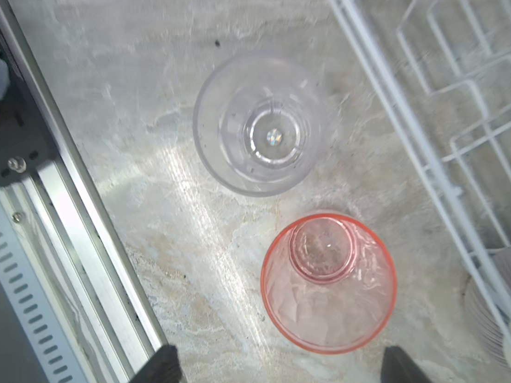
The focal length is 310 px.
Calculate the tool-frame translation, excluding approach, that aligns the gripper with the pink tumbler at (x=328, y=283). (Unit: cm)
right 4.6, down 11.5
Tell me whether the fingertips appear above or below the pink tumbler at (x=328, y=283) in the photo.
below
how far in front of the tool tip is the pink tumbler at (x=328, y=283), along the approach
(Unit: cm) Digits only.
15.3
